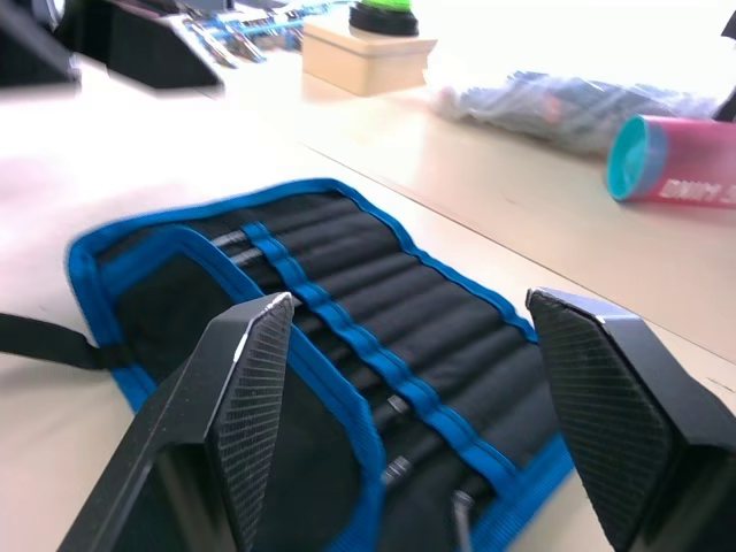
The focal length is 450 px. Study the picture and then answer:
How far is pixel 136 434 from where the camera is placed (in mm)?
61

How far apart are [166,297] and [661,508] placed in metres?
0.186

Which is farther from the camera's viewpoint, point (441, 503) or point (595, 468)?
point (441, 503)

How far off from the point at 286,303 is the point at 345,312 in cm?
11.3

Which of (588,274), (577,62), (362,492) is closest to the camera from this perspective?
(362,492)

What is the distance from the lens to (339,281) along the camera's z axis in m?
0.235

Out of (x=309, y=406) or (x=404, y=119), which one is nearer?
(x=309, y=406)

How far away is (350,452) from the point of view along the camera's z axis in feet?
0.517

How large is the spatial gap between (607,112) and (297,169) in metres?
0.278

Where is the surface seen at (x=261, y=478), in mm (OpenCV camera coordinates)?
(-18, 35, 77)

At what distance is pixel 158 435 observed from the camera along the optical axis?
60 millimetres

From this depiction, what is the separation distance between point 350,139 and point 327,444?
31.6 centimetres

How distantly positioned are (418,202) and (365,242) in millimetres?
85

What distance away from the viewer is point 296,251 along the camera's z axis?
0.244 m

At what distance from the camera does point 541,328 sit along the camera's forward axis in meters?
0.098

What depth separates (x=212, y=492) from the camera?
0.200 feet

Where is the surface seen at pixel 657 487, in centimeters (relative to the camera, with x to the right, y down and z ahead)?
(3.9, 2.9, 6.0)

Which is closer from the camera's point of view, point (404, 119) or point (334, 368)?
point (334, 368)

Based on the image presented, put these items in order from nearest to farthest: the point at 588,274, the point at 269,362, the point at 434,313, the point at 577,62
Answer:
the point at 269,362 → the point at 434,313 → the point at 588,274 → the point at 577,62

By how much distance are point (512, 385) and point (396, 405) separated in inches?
2.04

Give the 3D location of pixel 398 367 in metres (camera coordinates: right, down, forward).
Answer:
(0.014, 0.040, 0.192)

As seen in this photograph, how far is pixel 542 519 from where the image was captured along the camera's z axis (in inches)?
6.06

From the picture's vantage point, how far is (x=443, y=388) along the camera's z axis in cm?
18.7
